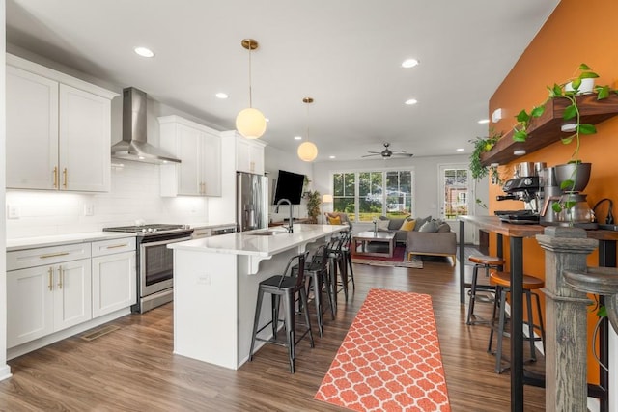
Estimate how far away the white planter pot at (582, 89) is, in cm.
152.4
